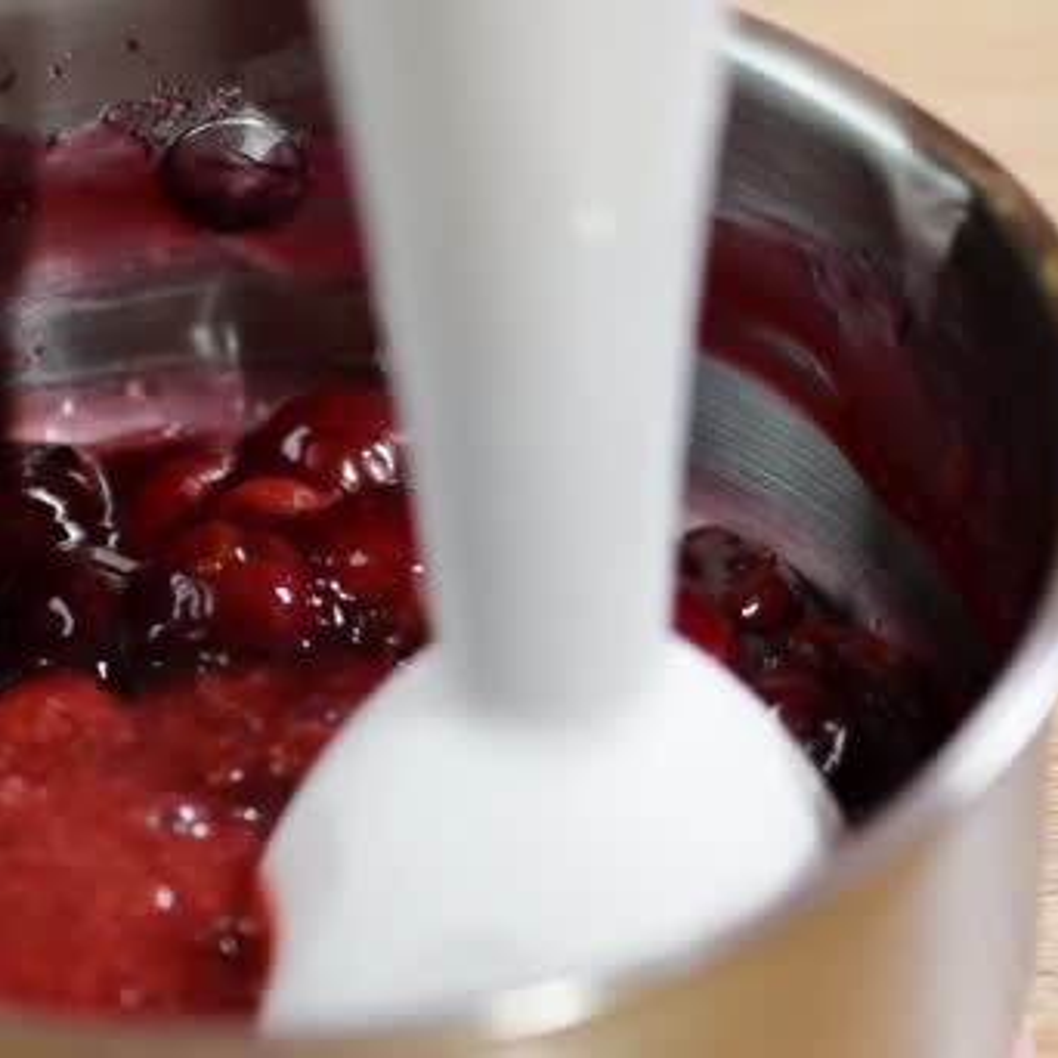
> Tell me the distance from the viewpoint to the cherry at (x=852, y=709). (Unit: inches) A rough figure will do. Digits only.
20
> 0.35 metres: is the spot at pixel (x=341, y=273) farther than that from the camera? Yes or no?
Yes
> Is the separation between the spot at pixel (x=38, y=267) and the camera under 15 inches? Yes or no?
No
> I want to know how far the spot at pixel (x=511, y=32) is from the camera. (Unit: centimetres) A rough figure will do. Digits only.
39
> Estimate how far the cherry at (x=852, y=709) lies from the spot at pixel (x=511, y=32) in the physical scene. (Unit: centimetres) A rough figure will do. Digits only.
14
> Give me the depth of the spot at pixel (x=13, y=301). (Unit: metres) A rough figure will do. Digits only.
0.55
